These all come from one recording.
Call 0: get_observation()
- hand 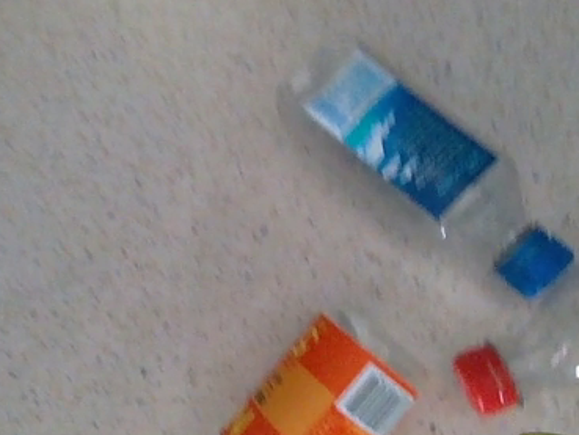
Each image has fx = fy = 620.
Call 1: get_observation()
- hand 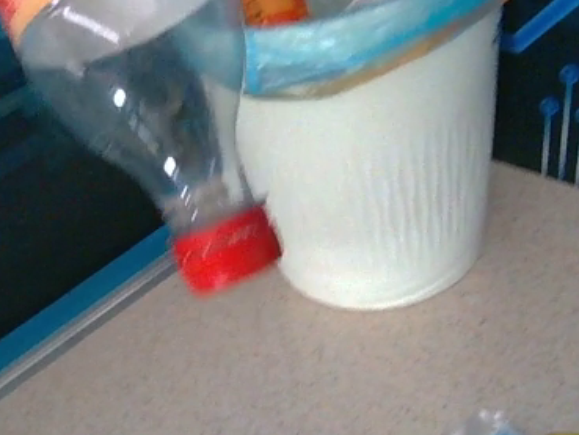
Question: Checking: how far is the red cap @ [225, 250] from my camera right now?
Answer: 0.164 meters from the camera.

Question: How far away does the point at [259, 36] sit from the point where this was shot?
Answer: Approximately 0.415 meters.

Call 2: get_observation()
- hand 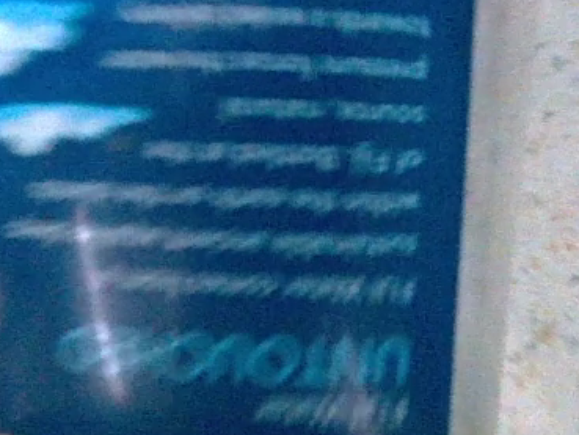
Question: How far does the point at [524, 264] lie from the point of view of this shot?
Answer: That's 0.107 meters.

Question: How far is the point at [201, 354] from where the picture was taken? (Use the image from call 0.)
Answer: It's about 0.335 meters away.

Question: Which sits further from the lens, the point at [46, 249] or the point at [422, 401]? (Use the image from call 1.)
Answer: Probably the point at [46, 249].

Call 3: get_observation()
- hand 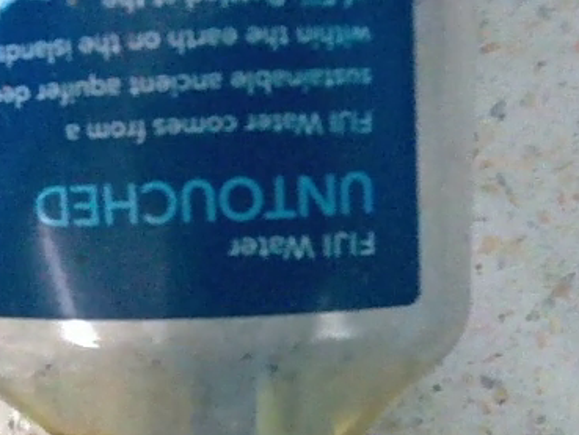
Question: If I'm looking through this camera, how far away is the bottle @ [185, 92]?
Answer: Maybe 0.050 meters.

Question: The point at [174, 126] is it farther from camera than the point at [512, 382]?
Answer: No.

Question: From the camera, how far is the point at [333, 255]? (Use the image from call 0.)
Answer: 0.344 meters, roughly.

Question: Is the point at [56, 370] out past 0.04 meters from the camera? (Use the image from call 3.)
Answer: Yes.

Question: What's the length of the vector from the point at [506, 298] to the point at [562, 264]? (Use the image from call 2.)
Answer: Best guess: 0.011 meters.

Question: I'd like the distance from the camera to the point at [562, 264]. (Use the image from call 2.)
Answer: That's 0.107 meters.

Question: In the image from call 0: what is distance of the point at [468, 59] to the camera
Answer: Roughly 0.369 meters from the viewpoint.

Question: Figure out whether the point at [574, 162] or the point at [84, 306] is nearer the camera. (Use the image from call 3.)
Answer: The nearer one is the point at [84, 306].

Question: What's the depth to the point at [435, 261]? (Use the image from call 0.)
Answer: The depth is 0.336 meters.

